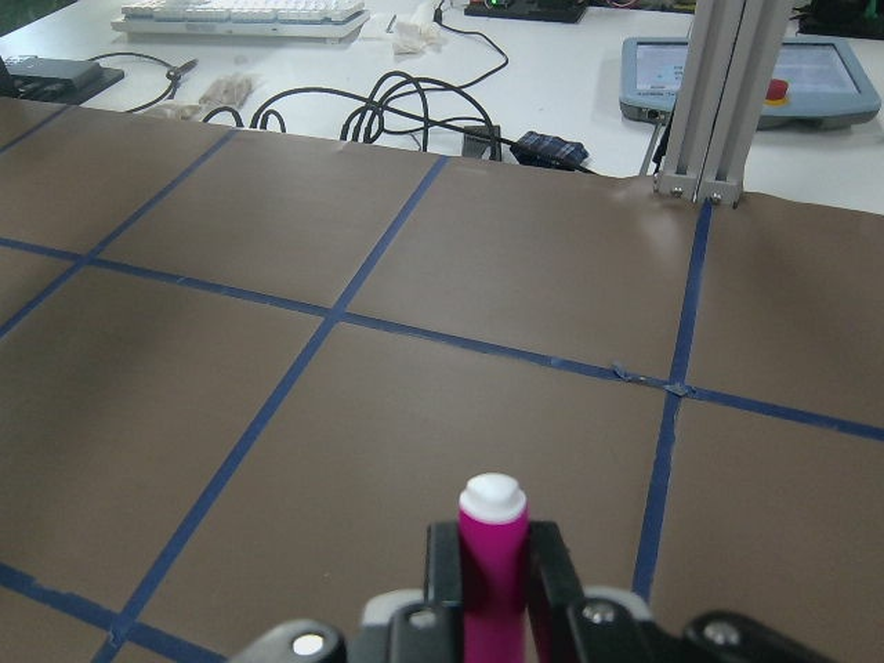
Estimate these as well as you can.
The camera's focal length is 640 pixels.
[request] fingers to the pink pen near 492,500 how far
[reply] 28 mm.
